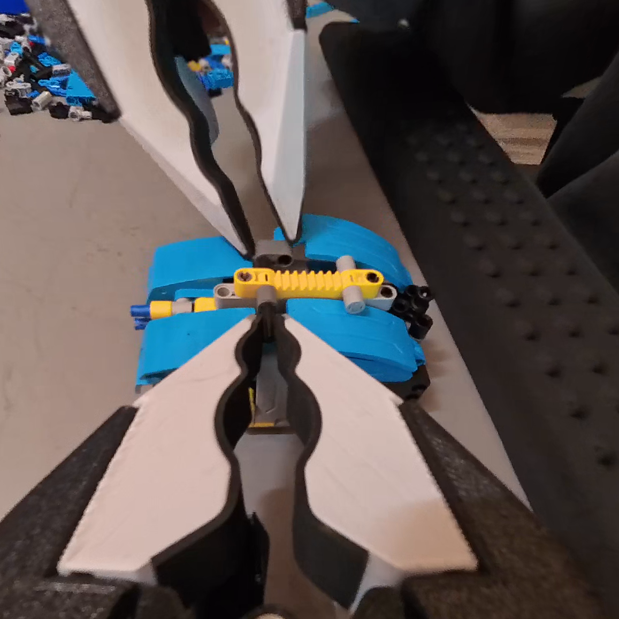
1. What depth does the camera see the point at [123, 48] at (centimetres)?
14.6
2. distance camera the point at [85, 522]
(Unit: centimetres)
6.3
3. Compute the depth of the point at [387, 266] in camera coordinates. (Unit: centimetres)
18.6
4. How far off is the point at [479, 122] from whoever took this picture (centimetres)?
37.1
